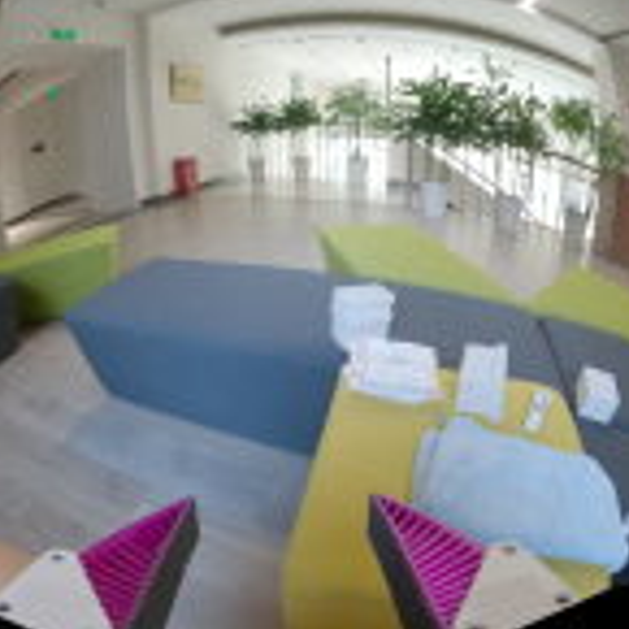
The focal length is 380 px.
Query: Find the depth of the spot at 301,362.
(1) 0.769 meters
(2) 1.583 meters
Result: (1) 0.769 meters
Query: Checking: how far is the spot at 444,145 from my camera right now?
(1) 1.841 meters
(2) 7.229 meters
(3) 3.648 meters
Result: (3) 3.648 meters
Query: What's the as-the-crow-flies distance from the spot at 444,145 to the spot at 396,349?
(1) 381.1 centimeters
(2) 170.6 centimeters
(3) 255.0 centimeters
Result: (1) 381.1 centimeters
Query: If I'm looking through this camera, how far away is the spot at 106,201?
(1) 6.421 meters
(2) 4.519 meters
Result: (2) 4.519 meters
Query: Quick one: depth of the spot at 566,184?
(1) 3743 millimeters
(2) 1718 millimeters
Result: (1) 3743 millimeters
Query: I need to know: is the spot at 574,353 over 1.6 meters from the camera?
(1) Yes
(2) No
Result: (2) No
